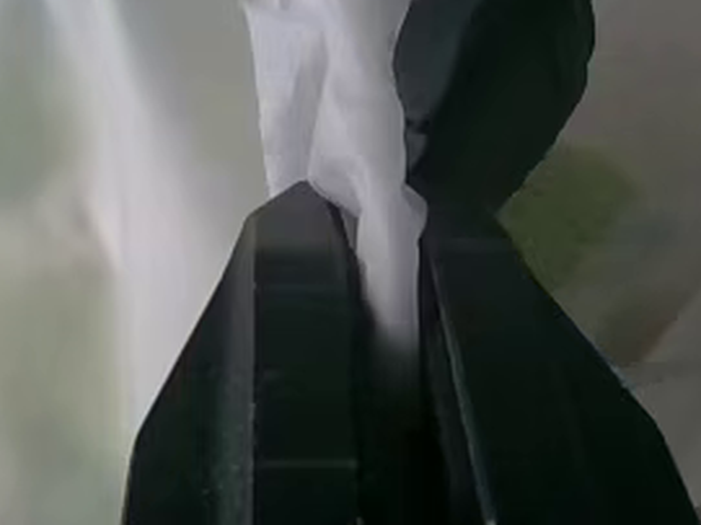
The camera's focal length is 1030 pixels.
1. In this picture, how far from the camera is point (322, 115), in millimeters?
Around 89mm.
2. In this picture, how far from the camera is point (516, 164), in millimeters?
Around 112mm.
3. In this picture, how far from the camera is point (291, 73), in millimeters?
Around 96mm.
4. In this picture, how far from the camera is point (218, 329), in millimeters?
Around 70mm.
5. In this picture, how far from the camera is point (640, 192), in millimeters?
Around 218mm.
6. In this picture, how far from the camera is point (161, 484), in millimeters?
Around 63mm.
